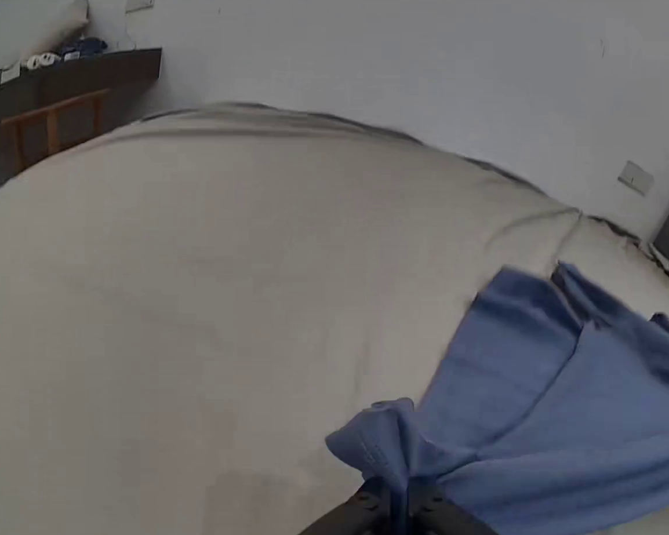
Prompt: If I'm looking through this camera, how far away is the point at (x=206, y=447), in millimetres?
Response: 170 millimetres

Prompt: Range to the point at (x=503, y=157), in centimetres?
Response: 110.0 centimetres

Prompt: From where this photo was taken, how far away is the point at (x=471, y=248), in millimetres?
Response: 460 millimetres

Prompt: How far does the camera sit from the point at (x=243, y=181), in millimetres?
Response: 513 millimetres

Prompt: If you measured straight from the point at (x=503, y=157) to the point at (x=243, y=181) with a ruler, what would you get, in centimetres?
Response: 99.9 centimetres

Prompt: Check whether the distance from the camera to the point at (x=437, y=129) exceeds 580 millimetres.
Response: yes

